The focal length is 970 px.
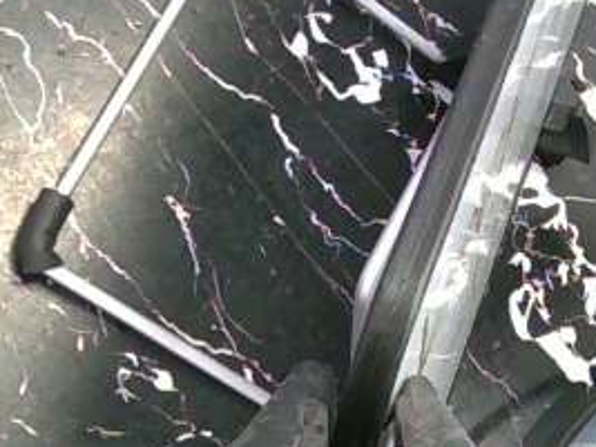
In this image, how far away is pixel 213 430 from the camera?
12.36 inches

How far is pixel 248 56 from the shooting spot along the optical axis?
0.346 metres

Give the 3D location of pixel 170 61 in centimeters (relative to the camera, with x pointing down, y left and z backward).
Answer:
(-5.4, 4.2, -33.4)

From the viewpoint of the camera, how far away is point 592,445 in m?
0.347

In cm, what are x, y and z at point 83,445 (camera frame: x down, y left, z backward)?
(6.8, 6.4, -29.6)

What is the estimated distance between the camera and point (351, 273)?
1.139 ft

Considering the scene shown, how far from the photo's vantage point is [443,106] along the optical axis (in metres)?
0.379

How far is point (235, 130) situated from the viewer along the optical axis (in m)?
0.338

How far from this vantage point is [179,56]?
33.5cm

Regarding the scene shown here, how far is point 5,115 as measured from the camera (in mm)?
307

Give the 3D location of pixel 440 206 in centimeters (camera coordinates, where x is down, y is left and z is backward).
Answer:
(-0.2, -1.9, -12.7)

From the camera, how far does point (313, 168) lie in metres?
0.349
